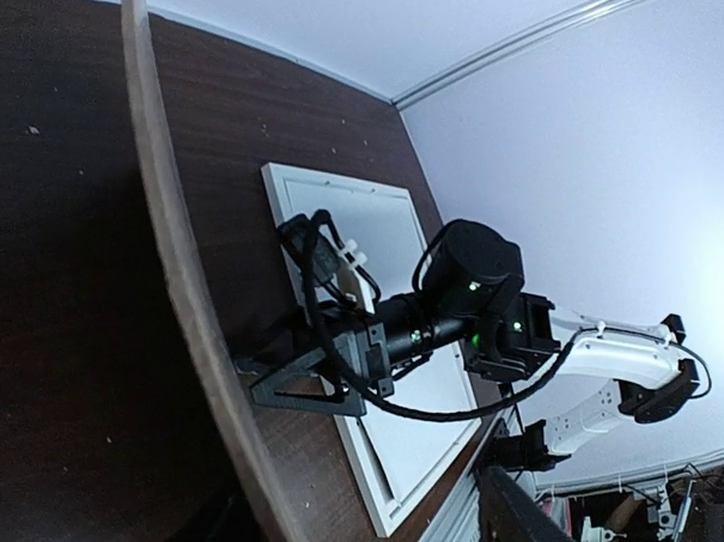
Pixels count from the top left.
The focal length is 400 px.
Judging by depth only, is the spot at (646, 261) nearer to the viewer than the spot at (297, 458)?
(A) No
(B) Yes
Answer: (A)
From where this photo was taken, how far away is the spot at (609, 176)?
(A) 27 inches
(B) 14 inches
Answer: (A)
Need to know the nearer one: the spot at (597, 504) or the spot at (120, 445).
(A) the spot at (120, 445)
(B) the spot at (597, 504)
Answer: (A)
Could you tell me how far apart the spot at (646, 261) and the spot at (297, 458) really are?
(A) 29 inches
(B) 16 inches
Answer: (A)
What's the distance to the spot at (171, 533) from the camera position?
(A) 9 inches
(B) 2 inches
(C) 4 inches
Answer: (A)
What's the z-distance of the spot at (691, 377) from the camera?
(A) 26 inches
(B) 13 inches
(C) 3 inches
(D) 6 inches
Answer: (B)
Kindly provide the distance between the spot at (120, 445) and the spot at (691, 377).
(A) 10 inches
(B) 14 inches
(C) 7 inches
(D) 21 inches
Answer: (D)
